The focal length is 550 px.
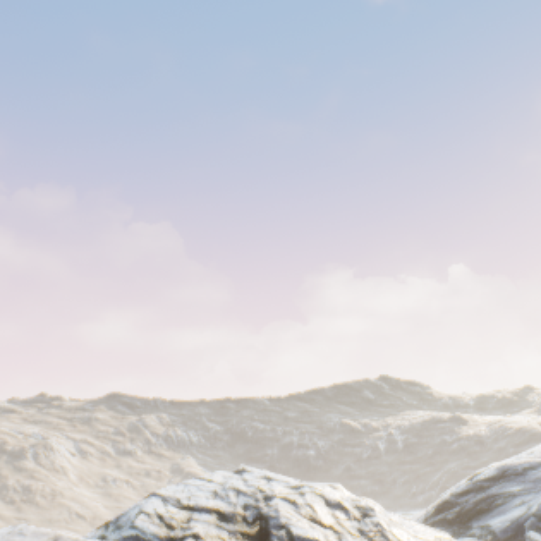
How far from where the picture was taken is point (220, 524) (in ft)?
65.5

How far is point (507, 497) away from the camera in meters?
30.7

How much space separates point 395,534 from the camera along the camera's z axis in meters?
21.0

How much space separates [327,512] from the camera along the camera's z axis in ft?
71.1

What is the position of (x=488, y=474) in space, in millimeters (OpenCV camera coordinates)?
(13351, 11940, 33668)

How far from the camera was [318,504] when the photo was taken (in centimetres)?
2209

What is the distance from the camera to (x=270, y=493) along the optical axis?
2231cm

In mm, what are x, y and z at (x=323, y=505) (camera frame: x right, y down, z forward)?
(2310, 8439, 22089)

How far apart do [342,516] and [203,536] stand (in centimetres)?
589

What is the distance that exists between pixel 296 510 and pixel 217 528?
3.13m

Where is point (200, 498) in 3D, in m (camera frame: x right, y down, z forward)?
(-2.10, 7.80, 21.88)

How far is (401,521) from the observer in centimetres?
2889

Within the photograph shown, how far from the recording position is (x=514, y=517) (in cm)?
2764

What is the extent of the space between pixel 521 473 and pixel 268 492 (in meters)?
17.2

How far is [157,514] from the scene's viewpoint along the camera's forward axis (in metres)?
19.8
